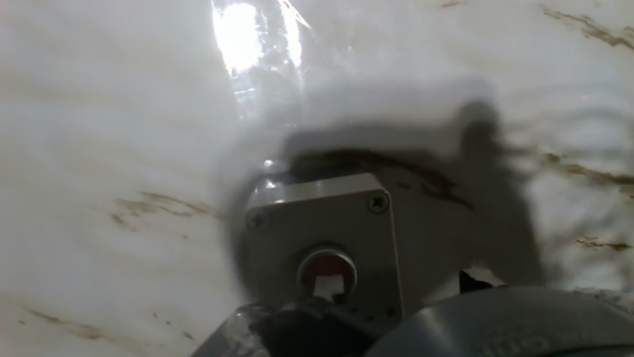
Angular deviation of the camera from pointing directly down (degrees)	13 degrees
